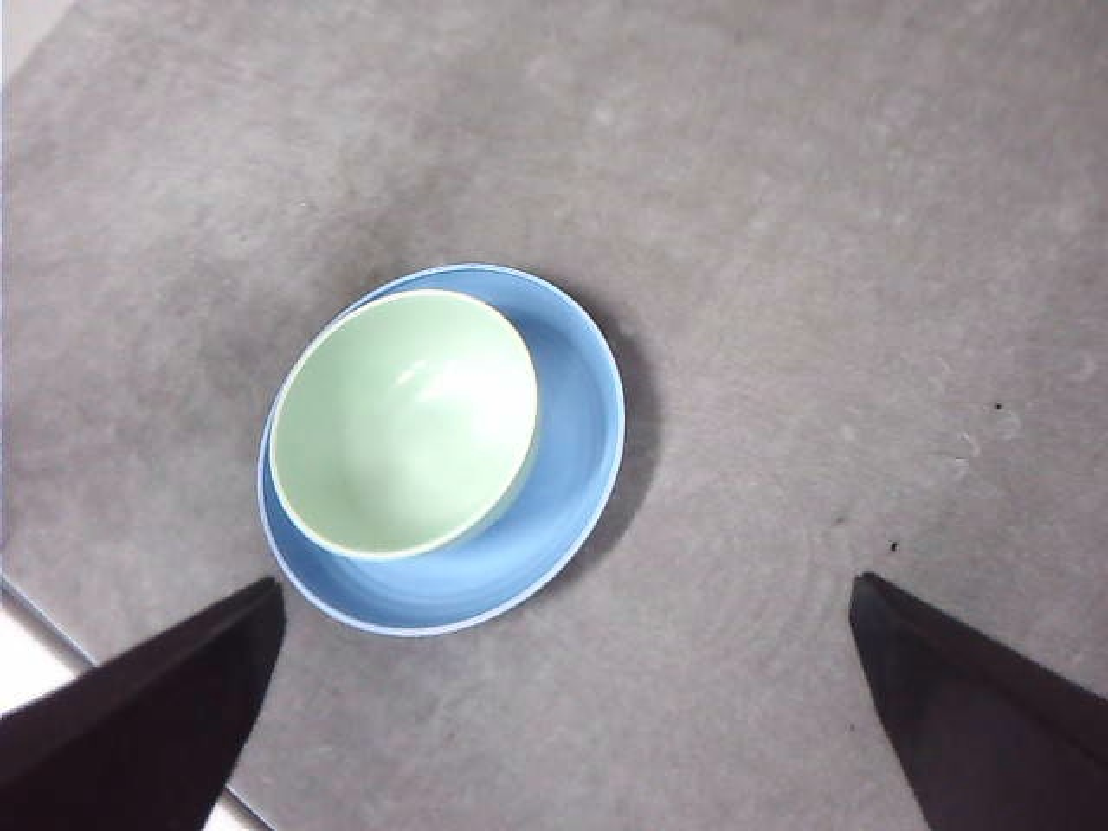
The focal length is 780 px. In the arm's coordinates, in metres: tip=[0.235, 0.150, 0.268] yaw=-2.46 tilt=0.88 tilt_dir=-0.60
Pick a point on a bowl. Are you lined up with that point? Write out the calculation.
Bowl: pixel (402, 421)
Spot straight below the gripper: (745, 728)
Error right in the picture: about -0.165 m
Error up in the picture: about 0.153 m
Picture right, in the arm's axes = (cos(yaw), sin(yaw)) = (cos(-2.46), sin(-2.46)) = (-0.777, -0.630)
Picture up, in the arm's axes = (-sin(yaw), cos(yaw)) = (0.630, -0.777)
Move = error right * picture right + error up * picture up = -0.165 * (-0.777, -0.630) + 0.153 * (0.630, -0.777) = (0.225, -0.015) m
Goal = tip + move = (0.235, 0.150) + (0.225, -0.015) = (0.460, 0.135) m
Length of the move = sqrt(0.225^2 + (-0.015)^2) = 0.225 m
Lined up (within 0.02 m)? 0.225 >= 0.02, so no
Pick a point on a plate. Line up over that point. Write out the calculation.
Plate: pixel (580, 418)
Spot straight below the gripper: (745, 728)
Error right in the picture: about -0.068 m
Error up in the picture: about 0.146 m
Picture right, in the arm's axes = (cos(yaw), sin(yaw)) = (cos(-2.46), sin(-2.46)) = (-0.777, -0.630)
Picture up, in the arm's axes = (-sin(yaw), cos(yaw)) = (0.630, -0.777)
Move = error right * picture right + error up * picture up = -0.068 * (-0.777, -0.630) + 0.146 * (0.630, -0.777) = (0.145, -0.071) m
Goal = tip + move = (0.235, 0.150) + (0.145, -0.071) = (0.380, 0.079) m
Length of the move = sqrt(0.145^2 + (-0.071)^2) = 0.161 m
Already lined up (within 0.02 m)? 0.161 >= 0.02, so no
